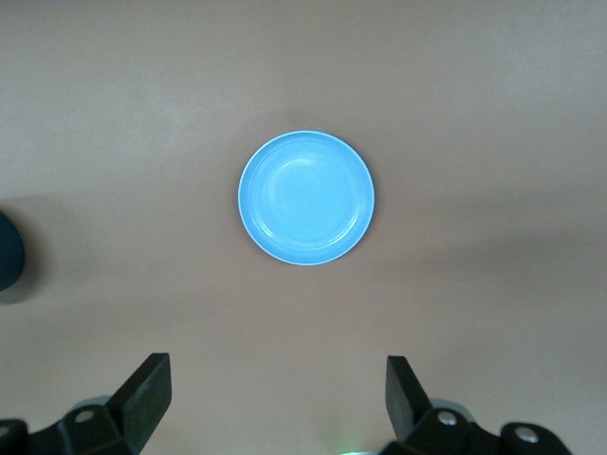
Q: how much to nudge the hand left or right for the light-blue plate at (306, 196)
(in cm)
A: right by 1.6 cm
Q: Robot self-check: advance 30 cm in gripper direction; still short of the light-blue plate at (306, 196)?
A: yes
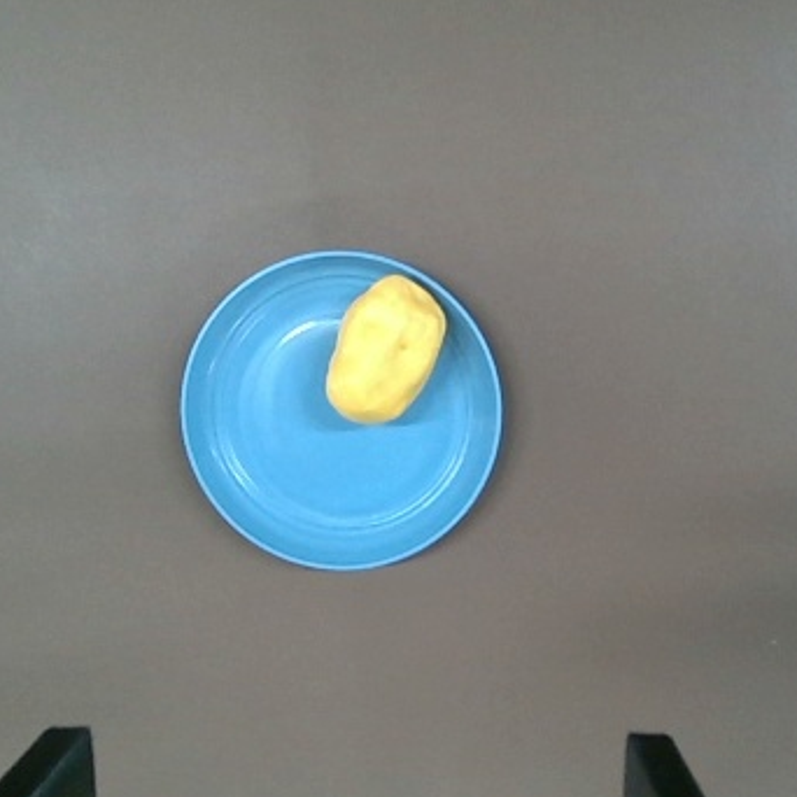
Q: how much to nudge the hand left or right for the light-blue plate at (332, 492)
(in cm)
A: left by 4.7 cm
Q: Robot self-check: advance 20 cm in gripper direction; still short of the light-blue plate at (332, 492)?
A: yes
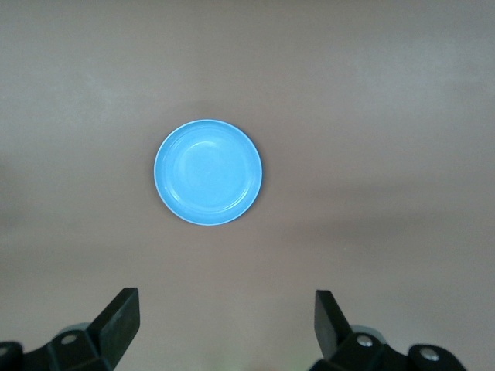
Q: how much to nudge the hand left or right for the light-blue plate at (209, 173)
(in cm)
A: left by 6.2 cm
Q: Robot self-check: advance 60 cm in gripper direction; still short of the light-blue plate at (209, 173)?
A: no
